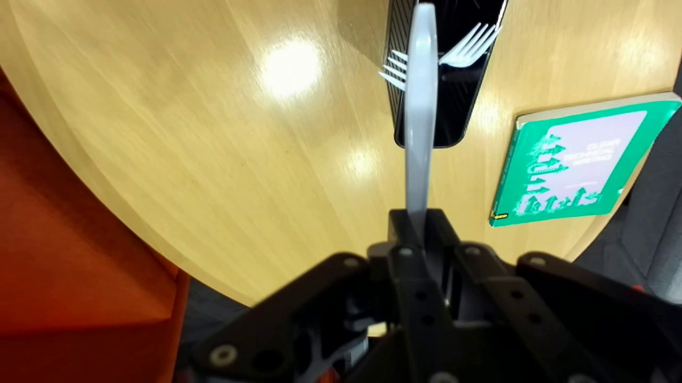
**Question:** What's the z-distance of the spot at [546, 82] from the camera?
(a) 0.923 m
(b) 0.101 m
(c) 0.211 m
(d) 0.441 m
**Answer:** d

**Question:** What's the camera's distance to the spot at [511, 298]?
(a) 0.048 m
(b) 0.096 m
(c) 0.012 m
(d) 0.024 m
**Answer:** b

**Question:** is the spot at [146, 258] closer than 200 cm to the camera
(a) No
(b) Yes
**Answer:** b

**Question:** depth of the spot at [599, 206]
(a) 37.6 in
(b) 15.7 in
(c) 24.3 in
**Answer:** c

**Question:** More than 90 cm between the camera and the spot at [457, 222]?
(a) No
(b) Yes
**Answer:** a

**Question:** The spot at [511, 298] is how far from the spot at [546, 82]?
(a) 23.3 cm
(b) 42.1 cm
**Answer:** b

